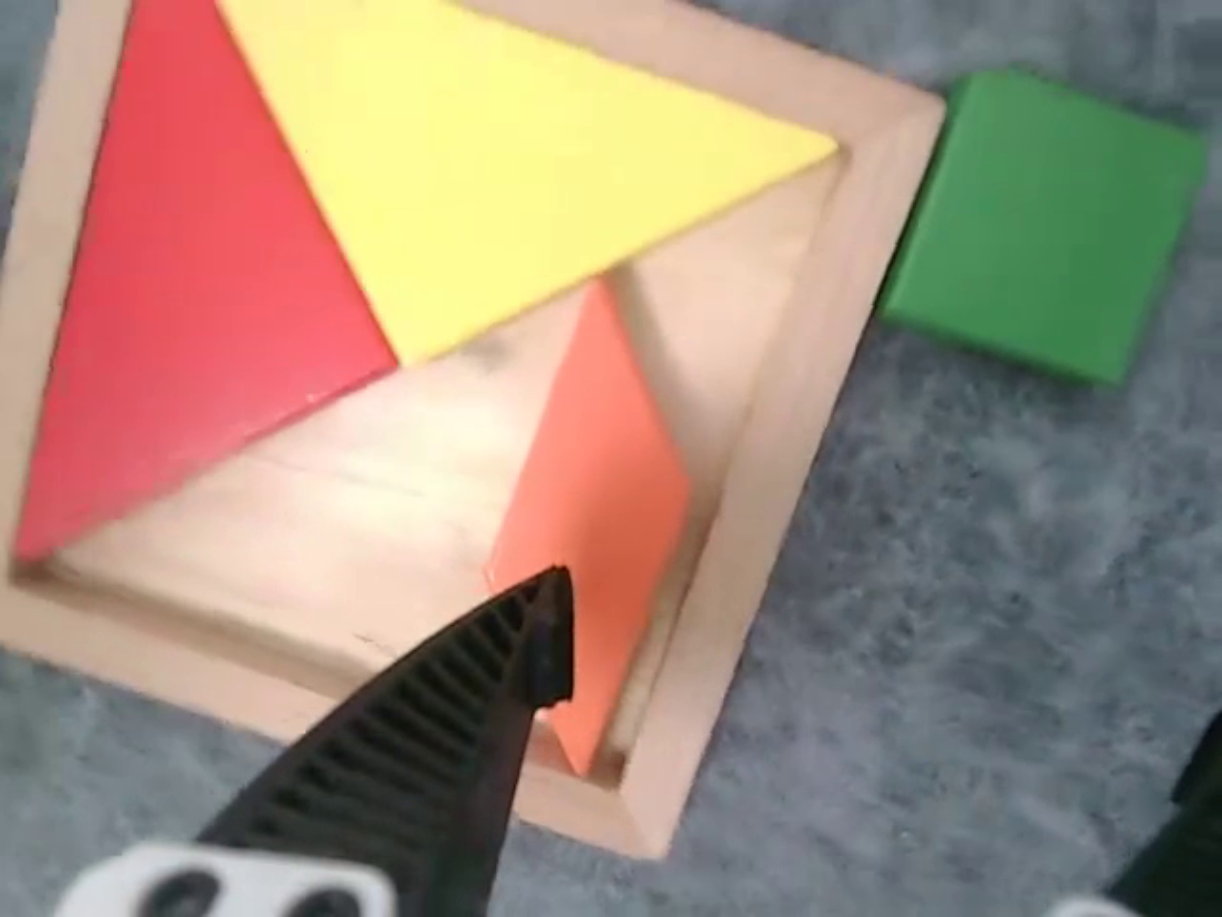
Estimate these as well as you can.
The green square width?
3.6 centimetres
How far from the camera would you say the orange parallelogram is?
13.8 centimetres
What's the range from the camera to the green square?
12.2 centimetres
